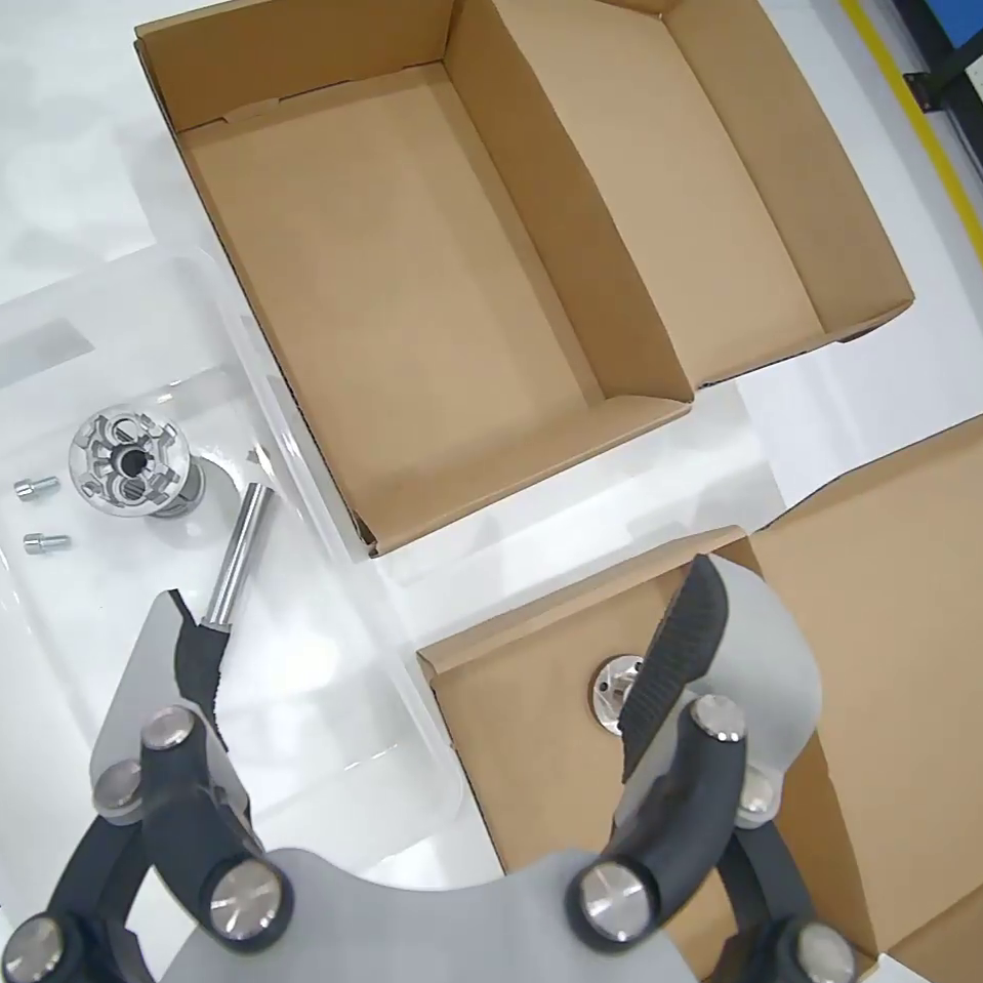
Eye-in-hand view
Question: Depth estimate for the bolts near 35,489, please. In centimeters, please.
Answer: 30 cm

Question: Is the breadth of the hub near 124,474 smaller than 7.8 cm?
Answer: Yes

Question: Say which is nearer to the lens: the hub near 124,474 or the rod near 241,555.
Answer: The hub

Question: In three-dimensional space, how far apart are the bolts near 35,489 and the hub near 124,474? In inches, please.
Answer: 4 in

